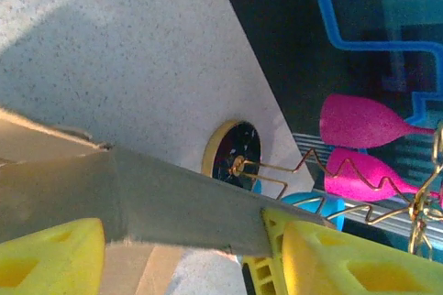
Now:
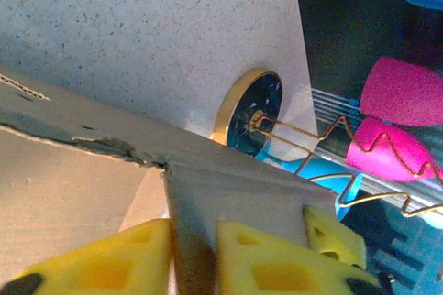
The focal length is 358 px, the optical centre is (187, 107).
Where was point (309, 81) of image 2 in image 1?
[287, 127]
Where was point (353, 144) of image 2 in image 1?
[326, 174]
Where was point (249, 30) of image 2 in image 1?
[217, 89]
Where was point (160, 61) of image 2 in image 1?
[142, 122]
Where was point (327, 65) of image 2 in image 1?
[297, 110]
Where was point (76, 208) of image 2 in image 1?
hidden
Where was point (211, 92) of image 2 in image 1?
[191, 144]
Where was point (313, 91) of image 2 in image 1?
[293, 135]
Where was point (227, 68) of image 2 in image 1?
[203, 122]
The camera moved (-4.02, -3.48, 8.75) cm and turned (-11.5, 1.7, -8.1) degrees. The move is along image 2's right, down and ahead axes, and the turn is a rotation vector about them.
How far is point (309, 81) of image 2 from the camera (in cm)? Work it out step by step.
Same point in image 1: (287, 127)
Lens distortion: small
Corrected for the turn = (287, 127) rotated by (11.5, -1.7, 8.1) degrees = (277, 68)
Shift in x = 277 - 309 = -32 px
Pixels from centre = 277 - 187 = 90 px
Depth = (focal length * move right - pixels from centre * move ahead) / shift = (358 * (-4.02) - 90 * 8.75) / (-32) = (-1439.16 - 787.5) / (-32) = -2226.66 / (-32) = 69.6 cm
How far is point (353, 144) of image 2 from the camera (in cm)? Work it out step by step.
Same point in image 1: (326, 174)
Lens distortion: small
Corrected for the turn = (326, 174) rotated by (11.5, -1.7, 8.1) degrees = (306, 119)
Shift in x = 306 - 353 = -47 px
Pixels from centre = 306 - 187 = 119 px
Depth = (focal length * move right - pixels from centre * move ahead) / shift = (358 * (-4.02) - 119 * 8.75) / (-47) = (-1439.16 - 1041.25) / (-47) = -2480.41 / (-47) = 52.8 cm
